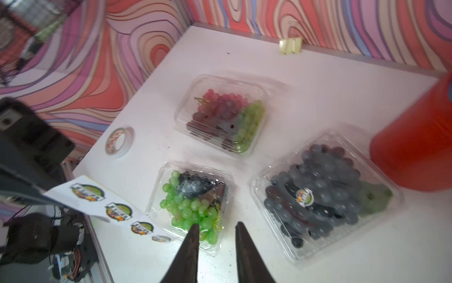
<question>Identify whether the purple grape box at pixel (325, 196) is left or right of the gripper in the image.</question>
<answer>right</answer>
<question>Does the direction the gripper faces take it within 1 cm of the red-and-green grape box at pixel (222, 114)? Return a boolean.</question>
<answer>false</answer>
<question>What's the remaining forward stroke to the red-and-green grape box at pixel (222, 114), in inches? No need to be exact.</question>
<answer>11 in</answer>
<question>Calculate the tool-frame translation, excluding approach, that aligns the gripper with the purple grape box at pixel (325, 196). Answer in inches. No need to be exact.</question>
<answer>right: 6 in; down: 3 in</answer>
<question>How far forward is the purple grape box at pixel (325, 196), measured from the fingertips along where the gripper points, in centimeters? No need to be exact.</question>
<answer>11 cm</answer>
